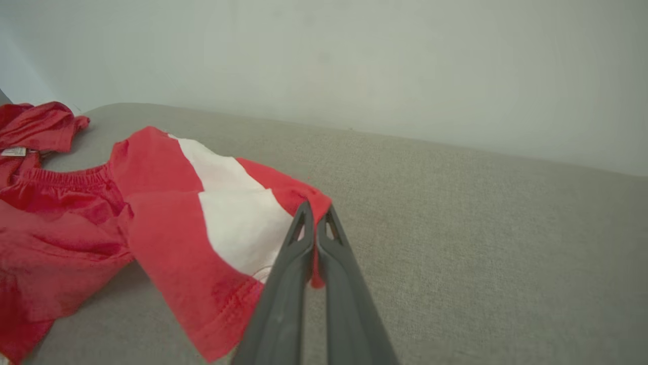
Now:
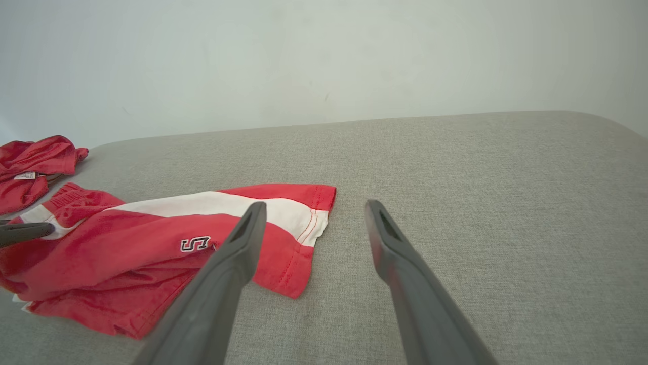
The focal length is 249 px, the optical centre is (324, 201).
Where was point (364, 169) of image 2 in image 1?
[405, 247]
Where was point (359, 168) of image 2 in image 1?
[399, 245]
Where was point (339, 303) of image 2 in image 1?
out of view
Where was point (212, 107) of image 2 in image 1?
[236, 79]
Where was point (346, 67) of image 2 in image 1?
[403, 63]
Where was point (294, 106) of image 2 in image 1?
[331, 97]
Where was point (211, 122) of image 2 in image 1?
[234, 95]
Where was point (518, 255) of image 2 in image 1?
out of view
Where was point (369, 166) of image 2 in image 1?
[412, 244]
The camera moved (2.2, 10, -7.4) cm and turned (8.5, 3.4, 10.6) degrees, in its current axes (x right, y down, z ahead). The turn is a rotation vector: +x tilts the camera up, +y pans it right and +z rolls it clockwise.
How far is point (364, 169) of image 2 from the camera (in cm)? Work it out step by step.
Same point in image 1: (405, 247)
Lens distortion: small
Corrected for the turn = (405, 247) rotated by (-8.5, -3.4, -10.6) degrees = (402, 270)
Disparity in y = 270 - 169 = 101 px
Pixels from centre = 270 - 201 = 69 px
Depth = (focal length * move down - pixels from centre * move ahead) / disparity = (249 * 10 - 69 * (-7.4)) / 101 = (2490 - (-510.6)) / 101 = 3000.6 / 101 = 29.7 cm
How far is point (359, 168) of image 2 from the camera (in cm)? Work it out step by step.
Same point in image 1: (399, 245)
Lens distortion: small
Corrected for the turn = (399, 245) rotated by (-8.5, -3.4, -10.6) degrees = (396, 269)
Disparity in y = 269 - 168 = 101 px
Pixels from centre = 269 - 201 = 68 px
Depth = (focal length * move down - pixels from centre * move ahead) / disparity = (249 * 10 - 68 * (-7.4)) / 101 = (2490 - (-503.2)) / 101 = 2993.2 / 101 = 29.6 cm
